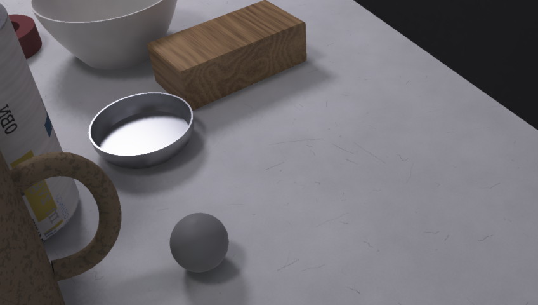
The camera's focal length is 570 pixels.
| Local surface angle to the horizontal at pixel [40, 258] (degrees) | 88 |
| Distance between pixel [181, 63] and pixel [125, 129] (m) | 0.058 |
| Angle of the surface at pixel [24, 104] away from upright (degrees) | 0 |
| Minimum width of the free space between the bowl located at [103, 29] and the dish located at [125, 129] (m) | 0.051 |
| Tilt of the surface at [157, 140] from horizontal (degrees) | 0 |
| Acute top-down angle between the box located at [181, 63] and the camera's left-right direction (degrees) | 35 |
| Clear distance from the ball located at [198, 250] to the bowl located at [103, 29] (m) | 0.176 |
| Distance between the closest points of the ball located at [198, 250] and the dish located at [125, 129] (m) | 0.063 |
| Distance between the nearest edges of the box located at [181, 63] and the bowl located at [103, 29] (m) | 0.013 |
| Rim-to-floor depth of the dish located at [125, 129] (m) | 0.013 |
